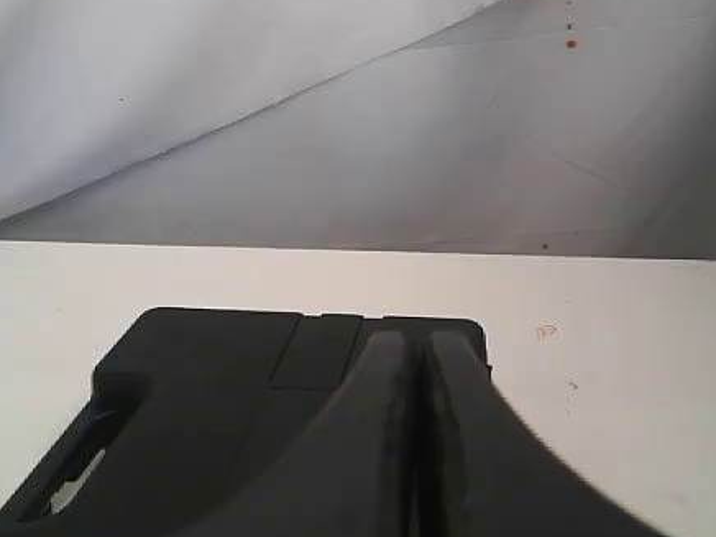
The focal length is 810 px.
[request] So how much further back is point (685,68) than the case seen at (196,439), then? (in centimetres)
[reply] 45
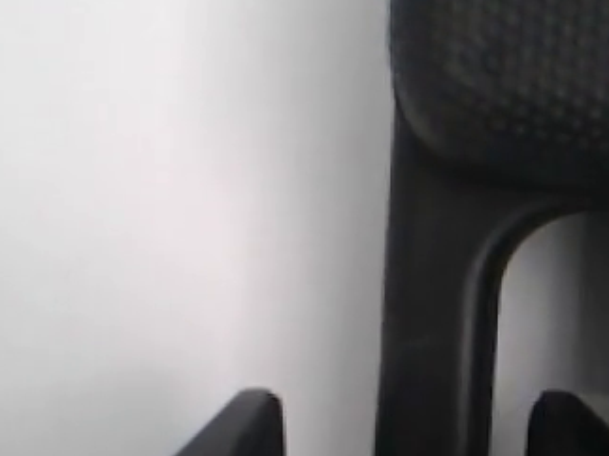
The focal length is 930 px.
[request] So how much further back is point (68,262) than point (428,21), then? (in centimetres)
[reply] 6
